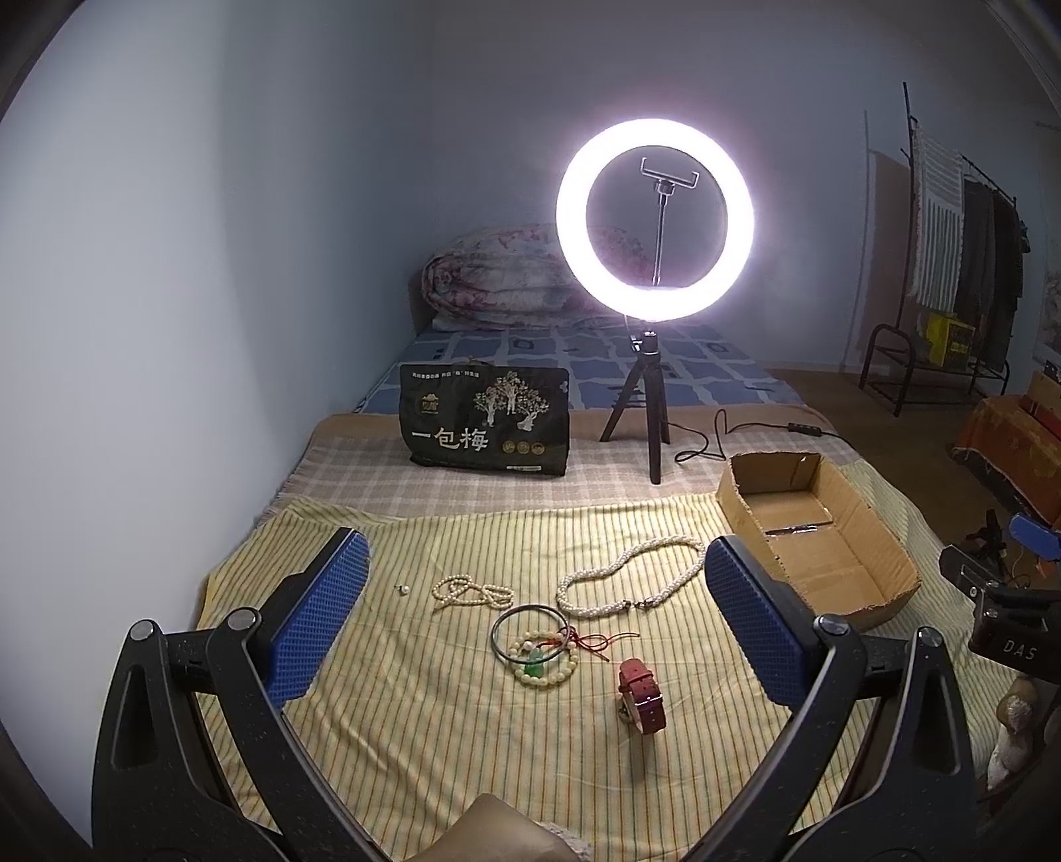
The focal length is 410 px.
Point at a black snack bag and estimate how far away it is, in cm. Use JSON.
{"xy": [485, 422], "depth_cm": 53.8}
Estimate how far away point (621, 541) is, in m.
0.432
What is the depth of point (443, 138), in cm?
133.3
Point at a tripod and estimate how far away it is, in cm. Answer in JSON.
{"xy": [651, 381], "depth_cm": 52.9}
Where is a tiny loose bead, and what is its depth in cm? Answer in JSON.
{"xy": [400, 589], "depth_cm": 36.6}
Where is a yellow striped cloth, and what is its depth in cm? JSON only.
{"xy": [412, 730], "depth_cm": 23.9}
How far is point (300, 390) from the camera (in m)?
0.585
